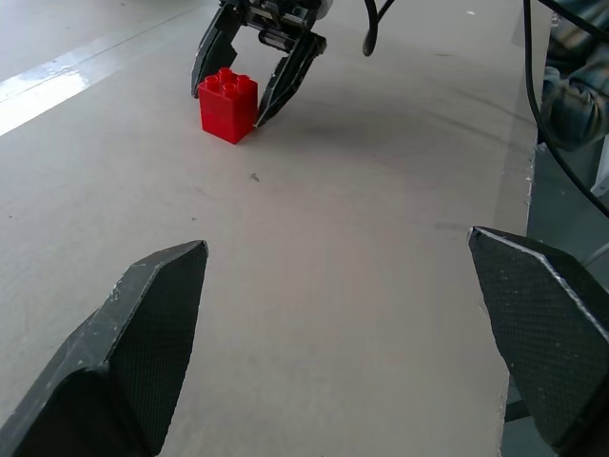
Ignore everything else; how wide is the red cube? 3.8 centimeters
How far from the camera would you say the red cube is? 24.3 centimeters
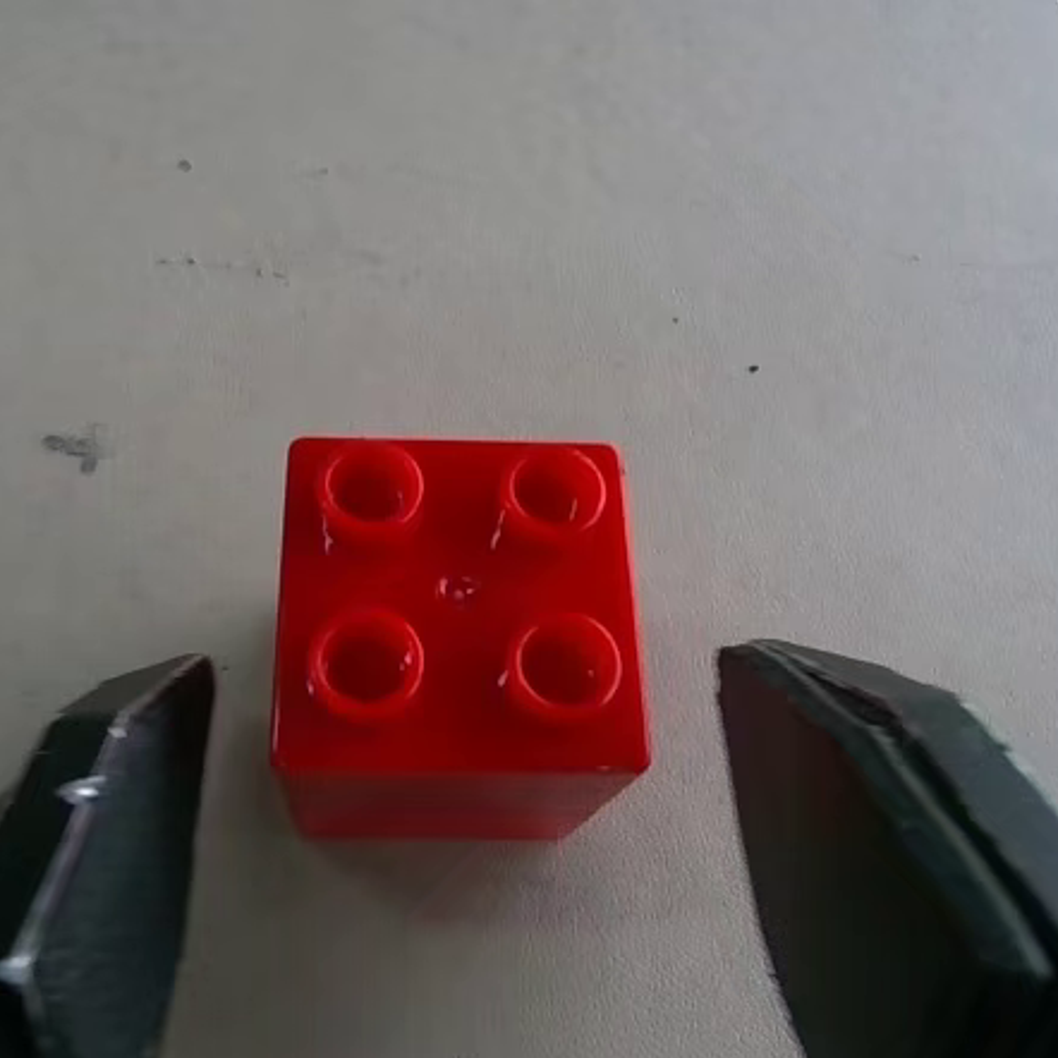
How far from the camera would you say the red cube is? 7.8 centimeters
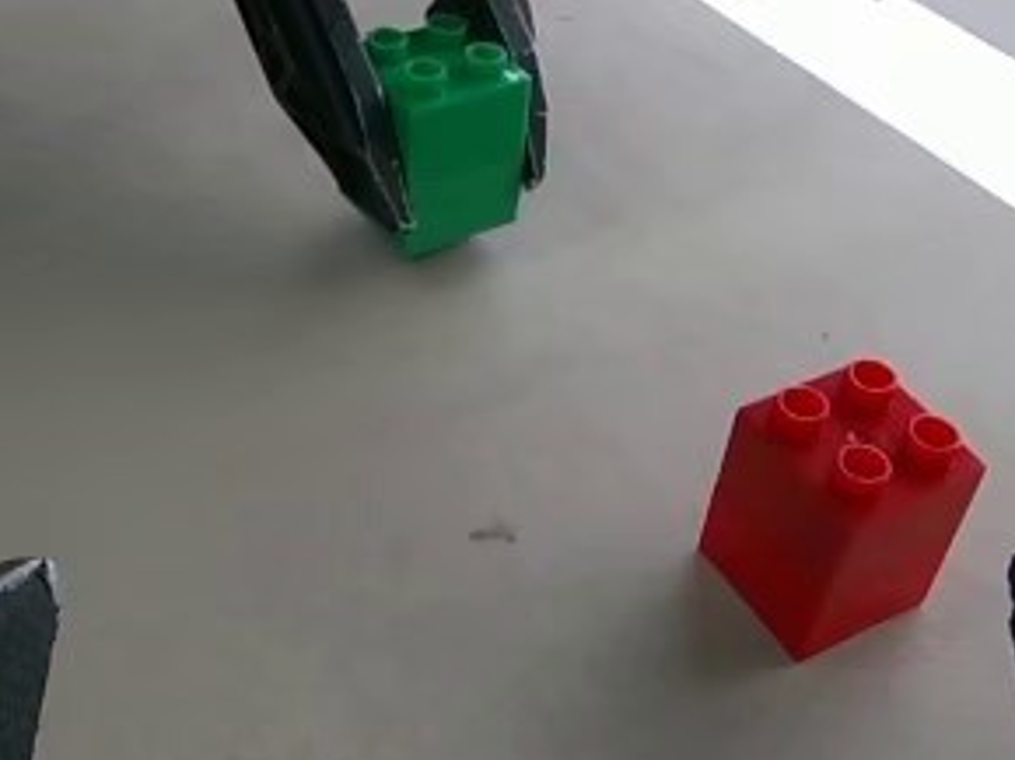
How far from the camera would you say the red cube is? 21.1 centimeters
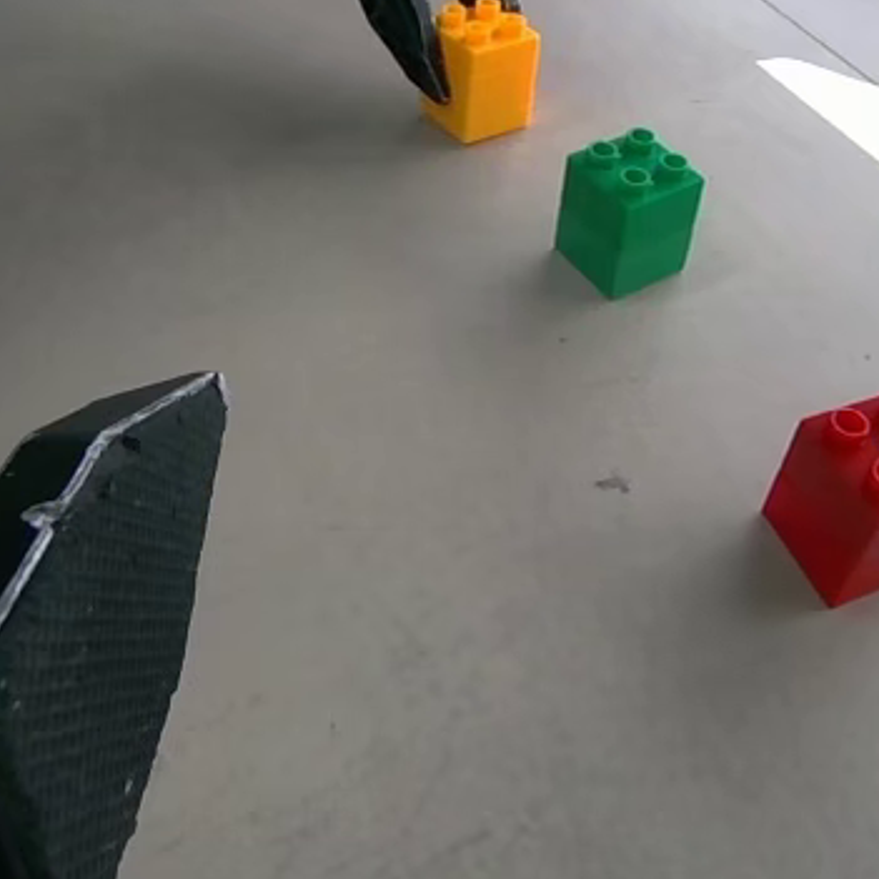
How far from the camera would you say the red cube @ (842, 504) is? 21.2 centimeters
